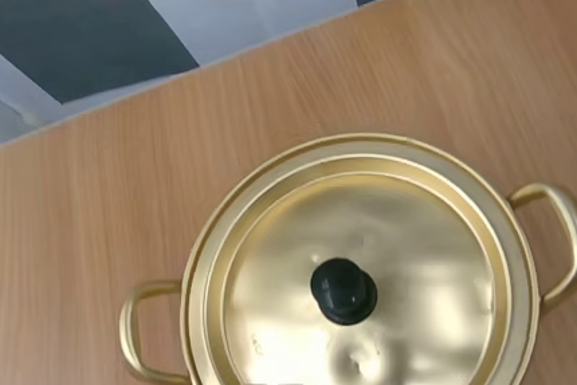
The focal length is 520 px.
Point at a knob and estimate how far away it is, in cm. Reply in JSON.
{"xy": [344, 290], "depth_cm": 22.3}
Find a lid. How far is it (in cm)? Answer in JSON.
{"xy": [428, 299], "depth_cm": 24.3}
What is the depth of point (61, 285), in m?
0.380
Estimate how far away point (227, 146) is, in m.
0.378
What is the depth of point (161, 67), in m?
0.466
